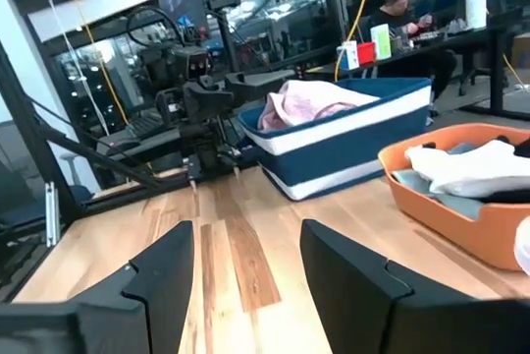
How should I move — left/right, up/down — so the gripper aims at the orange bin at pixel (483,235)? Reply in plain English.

22.9 cm to the right and 9.5 cm down to line up with the orange bin.

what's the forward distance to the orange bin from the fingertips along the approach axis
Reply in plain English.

About 15.6 cm, forward only.

